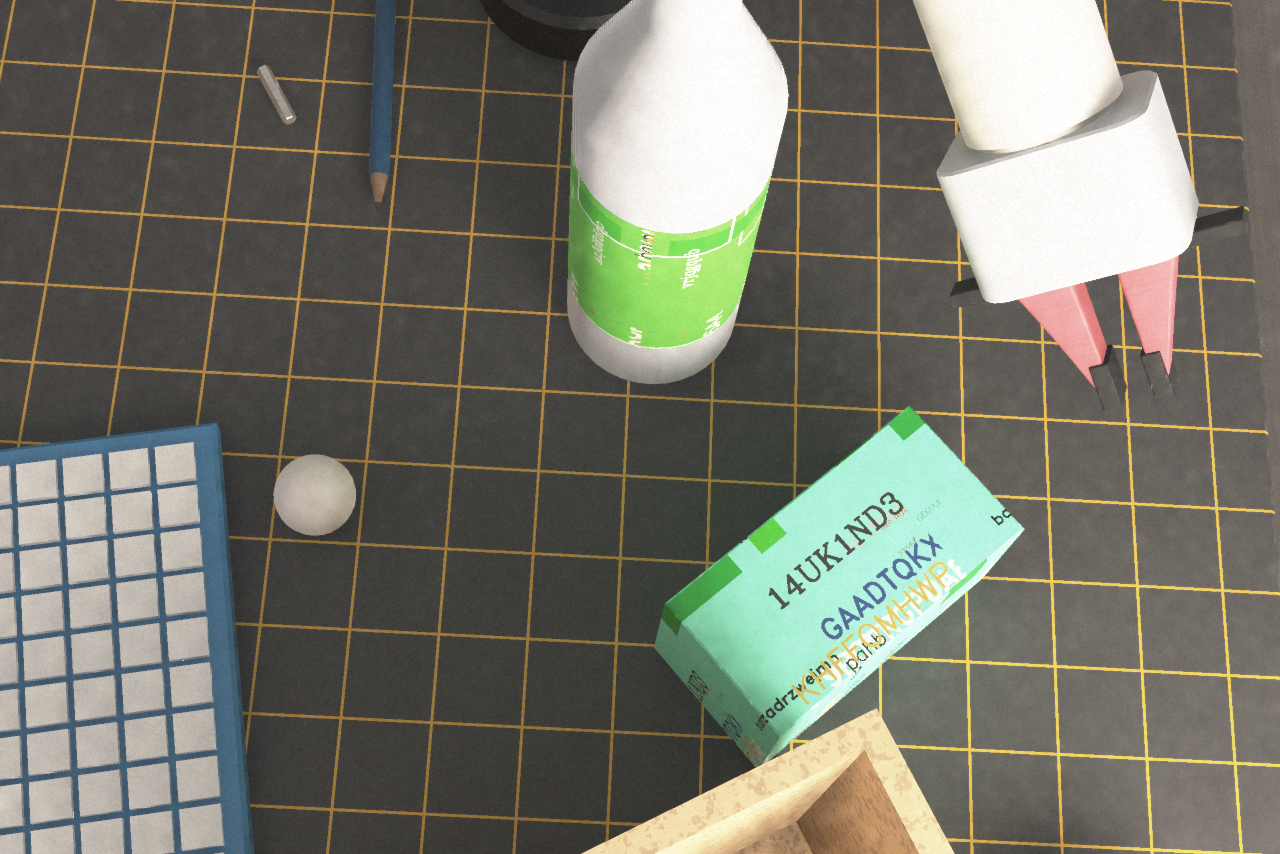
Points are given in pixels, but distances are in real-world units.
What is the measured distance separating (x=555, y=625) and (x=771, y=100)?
252 mm

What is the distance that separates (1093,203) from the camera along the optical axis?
64.1 cm

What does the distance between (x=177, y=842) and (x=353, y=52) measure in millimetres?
369

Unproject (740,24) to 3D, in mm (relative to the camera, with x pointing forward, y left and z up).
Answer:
(586, -33, 131)

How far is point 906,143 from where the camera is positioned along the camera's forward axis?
843 millimetres

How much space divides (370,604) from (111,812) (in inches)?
5.16

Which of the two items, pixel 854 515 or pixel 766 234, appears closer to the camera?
pixel 854 515

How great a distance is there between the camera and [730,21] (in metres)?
0.57

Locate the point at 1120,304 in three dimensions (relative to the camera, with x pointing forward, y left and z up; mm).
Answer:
(820, -219, 56)

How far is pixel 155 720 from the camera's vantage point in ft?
2.35

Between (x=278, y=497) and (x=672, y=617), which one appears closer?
(x=672, y=617)

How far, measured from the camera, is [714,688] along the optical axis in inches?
27.86

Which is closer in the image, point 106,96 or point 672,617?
point 672,617

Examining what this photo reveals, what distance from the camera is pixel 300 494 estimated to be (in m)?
0.74

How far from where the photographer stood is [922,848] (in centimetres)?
56.3

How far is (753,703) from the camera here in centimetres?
67.3

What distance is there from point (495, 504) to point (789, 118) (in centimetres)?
23.3
